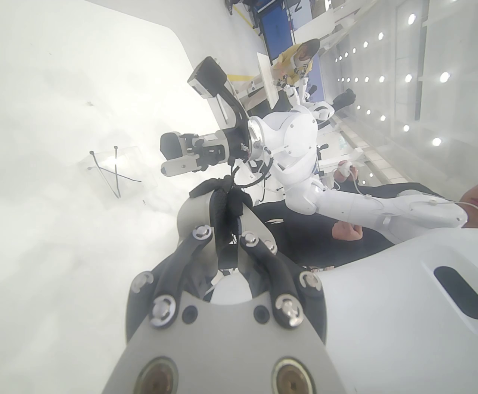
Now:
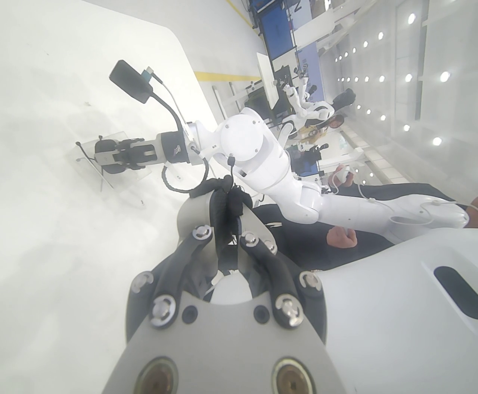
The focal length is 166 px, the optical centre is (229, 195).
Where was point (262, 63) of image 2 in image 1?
[262, 63]
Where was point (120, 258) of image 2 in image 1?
[121, 258]
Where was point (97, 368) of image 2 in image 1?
[99, 368]
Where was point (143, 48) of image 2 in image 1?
[145, 48]
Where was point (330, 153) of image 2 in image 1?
[330, 153]
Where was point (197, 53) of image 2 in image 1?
[198, 52]
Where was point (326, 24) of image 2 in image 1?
[326, 24]
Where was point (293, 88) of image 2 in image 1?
[293, 88]
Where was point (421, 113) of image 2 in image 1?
[420, 114]
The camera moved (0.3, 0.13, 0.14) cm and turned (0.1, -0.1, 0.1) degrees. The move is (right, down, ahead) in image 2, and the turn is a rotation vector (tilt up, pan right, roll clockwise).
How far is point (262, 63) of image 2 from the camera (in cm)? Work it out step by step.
Same point in image 1: (262, 63)
Lens distortion: small
Corrected for the turn = (262, 63) rotated by (-0.1, 0.1, -0.1) degrees = (262, 63)
Disparity in x = 262 − 262 = 0 px, too small to triangulate
Depth by eye ≈ 193.5 cm
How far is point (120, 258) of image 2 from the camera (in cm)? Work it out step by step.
Same point in image 1: (121, 258)
Lens distortion: small
Corrected for the turn = (121, 258) rotated by (-0.1, 0.1, -0.1) degrees = (121, 258)
Disparity in x = 121 − 120 = 1 px, too small to triangulate
Depth by eye ≈ 31.2 cm
